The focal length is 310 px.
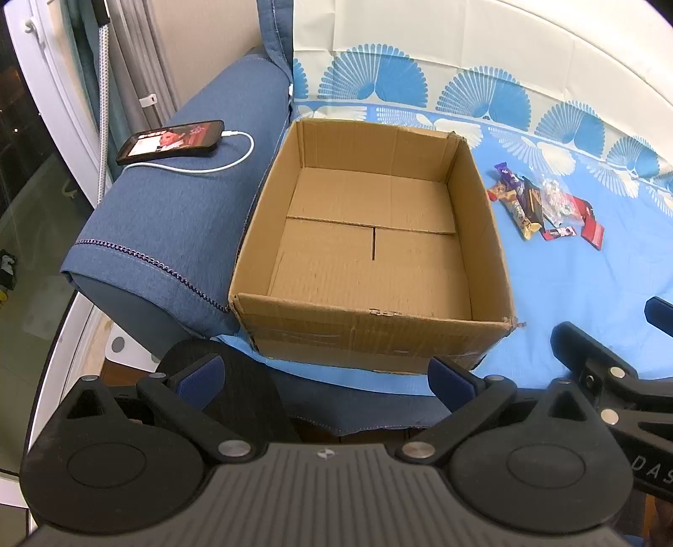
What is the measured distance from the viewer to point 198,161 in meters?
0.370

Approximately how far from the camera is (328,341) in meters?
0.324

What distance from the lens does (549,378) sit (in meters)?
0.346

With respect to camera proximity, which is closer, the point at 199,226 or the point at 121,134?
the point at 199,226

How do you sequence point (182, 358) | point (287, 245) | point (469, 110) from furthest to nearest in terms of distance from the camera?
point (469, 110)
point (287, 245)
point (182, 358)

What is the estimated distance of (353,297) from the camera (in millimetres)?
398

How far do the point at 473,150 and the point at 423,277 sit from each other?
0.424 m

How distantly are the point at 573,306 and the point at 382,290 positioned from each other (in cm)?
33.9

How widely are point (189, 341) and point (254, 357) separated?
0.274ft

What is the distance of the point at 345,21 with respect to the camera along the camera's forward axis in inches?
21.26

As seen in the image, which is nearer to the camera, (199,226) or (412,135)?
(199,226)

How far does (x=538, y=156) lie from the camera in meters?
0.628

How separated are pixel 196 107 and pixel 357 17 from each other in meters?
0.433

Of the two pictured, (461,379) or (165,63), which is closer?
(461,379)

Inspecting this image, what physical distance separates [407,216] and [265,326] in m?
0.290

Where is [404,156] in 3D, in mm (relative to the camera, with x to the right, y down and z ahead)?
(129, -214, 496)

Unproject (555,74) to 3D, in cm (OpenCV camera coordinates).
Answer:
(60.2, -54.7, 52.3)

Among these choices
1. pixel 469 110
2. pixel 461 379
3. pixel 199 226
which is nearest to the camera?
pixel 461 379

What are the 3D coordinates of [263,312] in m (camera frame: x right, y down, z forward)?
(-0.063, 0.030, 0.296)

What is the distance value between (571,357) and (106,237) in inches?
16.16

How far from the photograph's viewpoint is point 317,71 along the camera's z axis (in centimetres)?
63.2

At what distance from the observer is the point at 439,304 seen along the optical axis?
390 mm

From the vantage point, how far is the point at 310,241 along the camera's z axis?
452 millimetres
